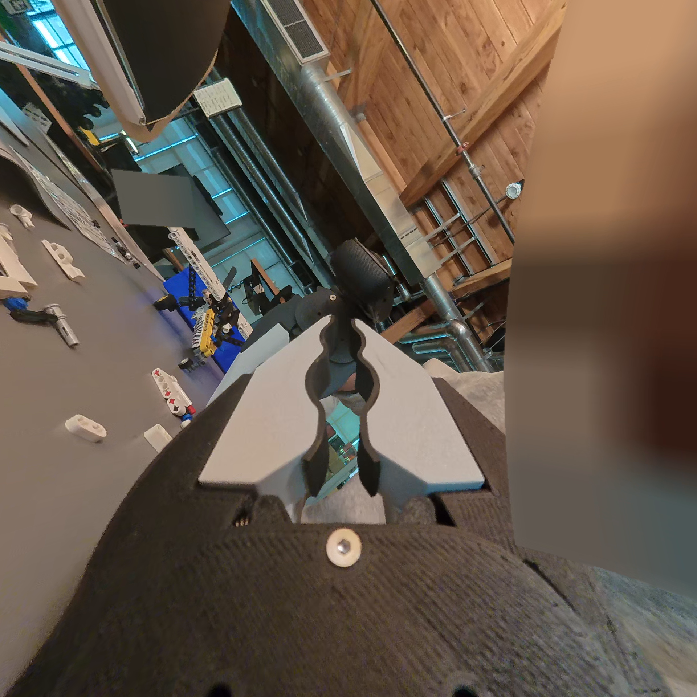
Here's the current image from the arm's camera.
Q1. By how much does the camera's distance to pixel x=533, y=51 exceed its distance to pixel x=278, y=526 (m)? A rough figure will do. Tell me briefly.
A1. Around 1.7 m deeper.

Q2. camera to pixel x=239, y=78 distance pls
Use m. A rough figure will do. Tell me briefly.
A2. 4.7 m or so.

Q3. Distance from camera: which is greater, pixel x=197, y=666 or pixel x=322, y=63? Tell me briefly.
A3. Pixel x=322, y=63 is more distant.

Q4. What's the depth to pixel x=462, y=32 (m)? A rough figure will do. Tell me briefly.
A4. 2.2 m, roughly.

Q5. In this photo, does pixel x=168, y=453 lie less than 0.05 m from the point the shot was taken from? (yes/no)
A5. no

